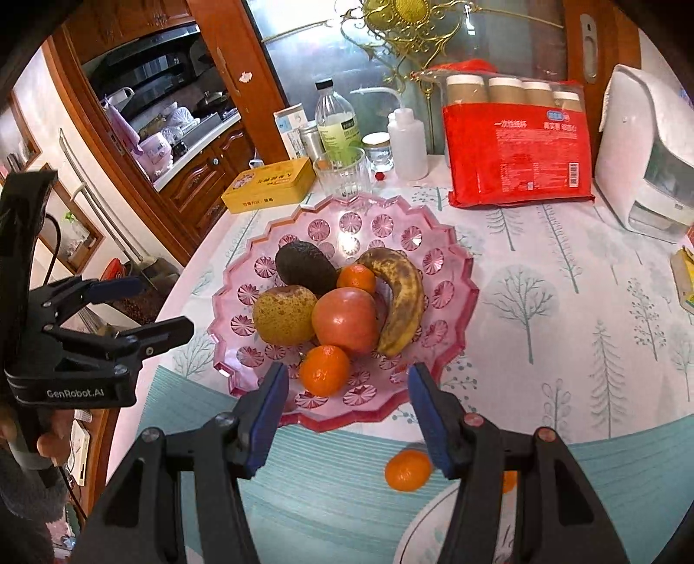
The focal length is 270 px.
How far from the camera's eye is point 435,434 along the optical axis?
0.080 metres

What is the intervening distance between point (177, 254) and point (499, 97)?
1347mm

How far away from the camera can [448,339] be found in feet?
0.651

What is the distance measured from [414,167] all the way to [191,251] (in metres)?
1.131

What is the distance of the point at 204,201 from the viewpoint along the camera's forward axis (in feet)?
4.014

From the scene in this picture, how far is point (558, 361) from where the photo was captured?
0.212 m

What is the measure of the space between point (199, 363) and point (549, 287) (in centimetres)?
47.4

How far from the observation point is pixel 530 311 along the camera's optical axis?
0.826ft

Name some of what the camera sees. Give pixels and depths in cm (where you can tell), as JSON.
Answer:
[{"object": "white plate", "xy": [434, 521]}, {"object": "bowl", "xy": [433, 262], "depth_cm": 26.7}, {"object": "tangerine", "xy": [324, 369], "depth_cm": 20.8}]

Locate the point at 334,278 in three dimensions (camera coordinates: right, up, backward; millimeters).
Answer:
(-15, 23, -305)

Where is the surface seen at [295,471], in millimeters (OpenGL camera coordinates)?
(-52, -173, -222)

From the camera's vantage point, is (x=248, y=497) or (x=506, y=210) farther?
(x=506, y=210)

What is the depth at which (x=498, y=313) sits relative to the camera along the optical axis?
0.262 metres

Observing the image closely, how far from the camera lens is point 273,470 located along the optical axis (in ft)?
0.741

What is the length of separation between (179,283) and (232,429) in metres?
0.469

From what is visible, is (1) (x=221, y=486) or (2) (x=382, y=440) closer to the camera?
(1) (x=221, y=486)

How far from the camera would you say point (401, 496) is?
0.188 meters

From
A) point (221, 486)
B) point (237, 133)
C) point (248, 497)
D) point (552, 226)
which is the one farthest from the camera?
point (237, 133)
